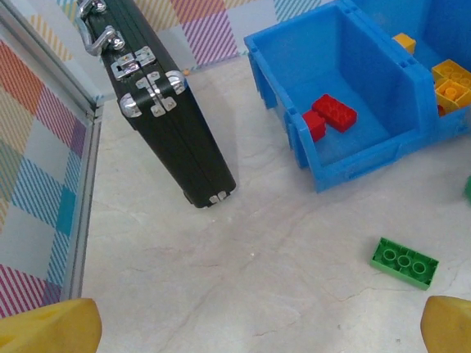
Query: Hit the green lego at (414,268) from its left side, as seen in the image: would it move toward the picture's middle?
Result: no
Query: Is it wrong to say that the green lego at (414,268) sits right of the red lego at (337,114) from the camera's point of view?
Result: no
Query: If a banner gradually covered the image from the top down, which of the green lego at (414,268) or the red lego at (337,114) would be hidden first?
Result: the red lego
